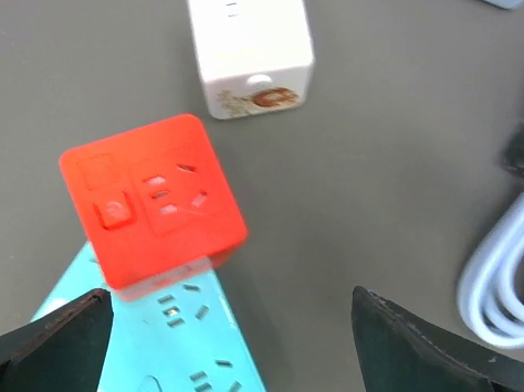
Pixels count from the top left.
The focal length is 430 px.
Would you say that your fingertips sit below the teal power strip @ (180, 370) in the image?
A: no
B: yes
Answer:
A
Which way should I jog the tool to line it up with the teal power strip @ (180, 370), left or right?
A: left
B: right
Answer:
A
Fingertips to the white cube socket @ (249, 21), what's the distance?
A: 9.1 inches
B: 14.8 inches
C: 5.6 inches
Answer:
C
